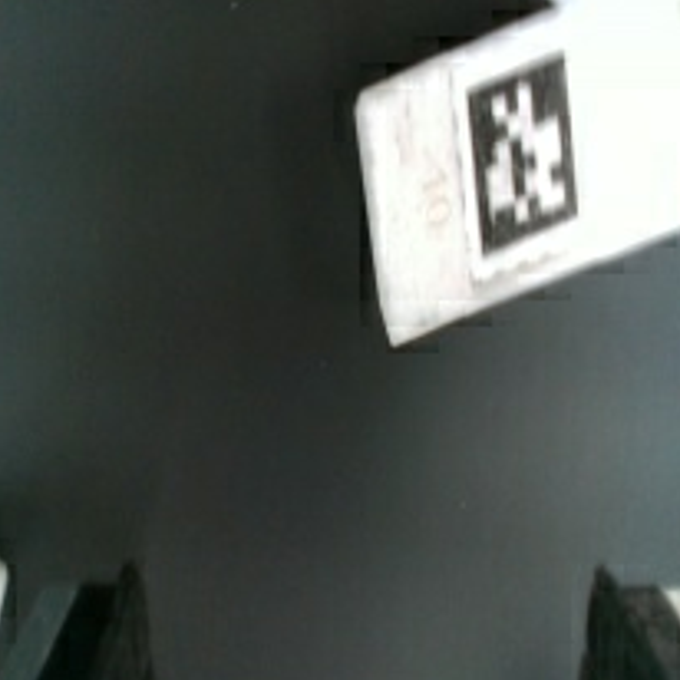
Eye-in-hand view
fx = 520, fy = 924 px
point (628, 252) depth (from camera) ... 139 millimeters
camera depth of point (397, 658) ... 150 millimeters
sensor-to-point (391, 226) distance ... 107 millimeters
